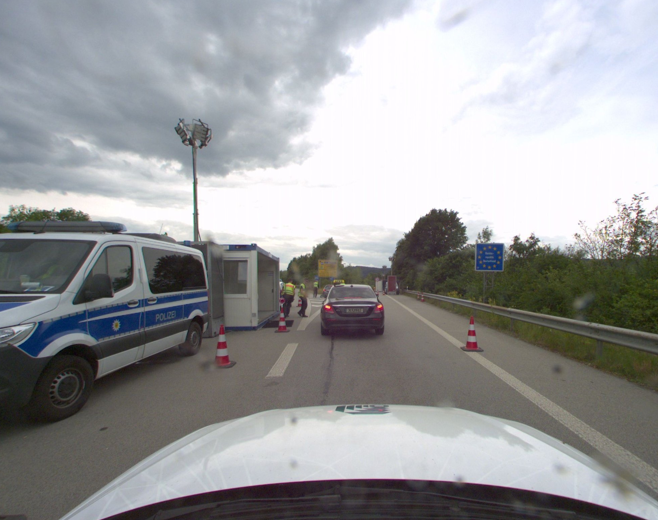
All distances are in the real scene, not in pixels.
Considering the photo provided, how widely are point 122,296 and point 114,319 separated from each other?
334mm

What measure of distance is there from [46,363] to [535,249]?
19.3 m

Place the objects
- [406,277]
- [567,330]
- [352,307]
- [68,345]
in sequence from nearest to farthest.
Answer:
[68,345] < [567,330] < [352,307] < [406,277]

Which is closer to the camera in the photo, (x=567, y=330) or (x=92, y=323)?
(x=92, y=323)

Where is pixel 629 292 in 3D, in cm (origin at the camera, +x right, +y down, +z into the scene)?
(850, 88, 840)

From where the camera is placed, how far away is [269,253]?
1378 cm

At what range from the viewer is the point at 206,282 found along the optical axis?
26.0 feet

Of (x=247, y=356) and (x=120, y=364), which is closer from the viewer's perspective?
(x=120, y=364)

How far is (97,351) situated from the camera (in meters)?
4.46

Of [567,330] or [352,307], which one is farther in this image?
[352,307]

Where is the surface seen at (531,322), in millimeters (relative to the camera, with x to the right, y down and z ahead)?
(5466, 1638, 8200)

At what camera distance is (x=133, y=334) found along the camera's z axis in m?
4.99

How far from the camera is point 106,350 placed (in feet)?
15.0

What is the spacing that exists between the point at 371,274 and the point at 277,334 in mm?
36913

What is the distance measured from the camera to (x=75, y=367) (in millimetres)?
4051

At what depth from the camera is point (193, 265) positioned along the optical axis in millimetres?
7563

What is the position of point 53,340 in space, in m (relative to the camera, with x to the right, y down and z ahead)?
(-2.95, 0.87, 3.78)

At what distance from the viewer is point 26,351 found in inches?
141

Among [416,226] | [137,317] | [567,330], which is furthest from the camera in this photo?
[416,226]

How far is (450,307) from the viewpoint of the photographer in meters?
17.9

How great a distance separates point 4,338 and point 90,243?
171 cm

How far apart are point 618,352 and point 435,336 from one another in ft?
13.3

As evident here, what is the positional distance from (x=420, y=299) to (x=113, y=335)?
1081 inches
